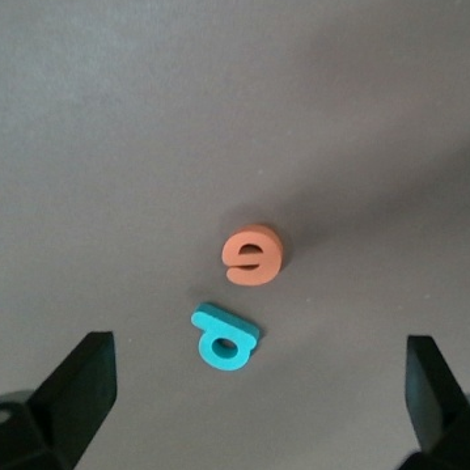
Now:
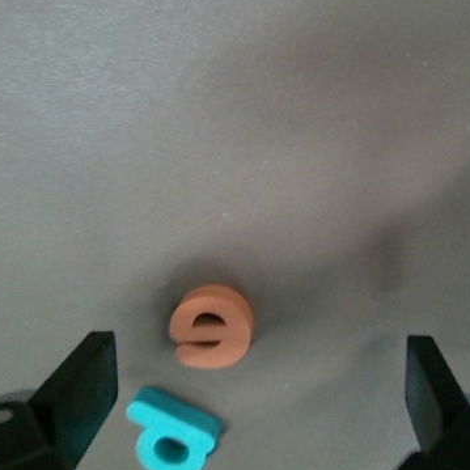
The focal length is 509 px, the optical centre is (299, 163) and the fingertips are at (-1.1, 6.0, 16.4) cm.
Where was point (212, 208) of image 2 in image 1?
[251, 167]
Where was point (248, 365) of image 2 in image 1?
[279, 283]
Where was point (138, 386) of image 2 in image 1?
[198, 302]
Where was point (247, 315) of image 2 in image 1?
[278, 246]
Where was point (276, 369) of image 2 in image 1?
[301, 287]
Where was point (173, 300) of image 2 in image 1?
[224, 235]
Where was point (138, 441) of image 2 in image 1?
[200, 341]
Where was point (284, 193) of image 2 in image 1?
[304, 154]
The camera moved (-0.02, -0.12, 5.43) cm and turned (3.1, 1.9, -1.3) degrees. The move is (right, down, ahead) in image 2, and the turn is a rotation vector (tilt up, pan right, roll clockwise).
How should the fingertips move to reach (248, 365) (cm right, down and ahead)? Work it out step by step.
Match in image 1: (279, 283)
Lens distortion: small
Without the rotation = (279, 283) rotated by (-3.1, -1.9, 1.3) degrees = (259, 312)
Parallax in y = 312 - 365 = -53 px
Pixels from centre = 312 - 163 = 149 px
Depth = (focal length * move down - pixels from centre * move ahead) / parallax = (509 * (-0.12) - 149 * 5.43) / (-53) = (-61.08 - 809.07) / (-53) = -870.15 / (-53) = 16.4 cm
Right of the camera = (x - centre x) * depth / focal length = (248 - 299) * 16.4 / 509 = -1.6 cm
Down from the camera = (y - centre y) * depth / focal length = (365 - 163) * 16.4 / 509 = 6.5 cm
Offset = (right, down, depth) - fingertips = (-1.6, 6.5, 16.4) - (-1.1, 6.0, 16.4) = (-0.5, 0.5, 0.0) cm
Between the fingers? yes
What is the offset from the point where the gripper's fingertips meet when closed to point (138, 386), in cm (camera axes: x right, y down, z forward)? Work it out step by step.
Match in image 1: (198, 302)
Lens distortion: small
Without the rotation = (198, 302) rotated by (-3.1, -1.9, 1.3) degrees = (175, 331)
Parallax in y = 331 - 386 = -55 px
Pixels from centre = 331 - 163 = 168 px
Depth = (focal length * move down - pixels from centre * move ahead) / parallax = (509 * (-0.12) - 168 * 5.43) / (-55) = (-61.08 - 912.24) / (-55) = -973.32 / (-55) = 17.7 cm
Right of the camera ≈ -5.7 cm
Down from the camera ≈ 7.9 cm
Offset = (right, down, depth) - fingertips = (-5.7, 7.9, 17.7) - (-1.1, 6.0, 16.4) = (-4.6, 1.9, 1.3) cm
Between the fingers? no
